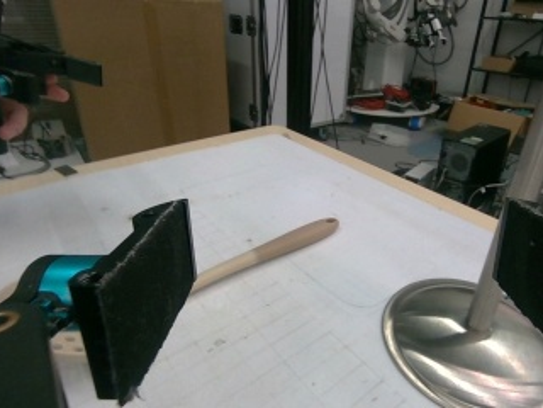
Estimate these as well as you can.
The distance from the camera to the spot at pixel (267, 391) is 10.3 inches.
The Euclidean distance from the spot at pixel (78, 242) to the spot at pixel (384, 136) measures 101.7 inches.
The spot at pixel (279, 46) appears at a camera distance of 63.2 inches.
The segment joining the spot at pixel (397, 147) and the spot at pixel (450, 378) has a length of 97.6 inches.
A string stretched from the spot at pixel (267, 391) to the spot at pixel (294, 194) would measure 12.1 inches.
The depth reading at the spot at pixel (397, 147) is 100.4 inches.
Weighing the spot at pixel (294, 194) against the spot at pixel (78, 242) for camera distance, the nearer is the spot at pixel (78, 242).
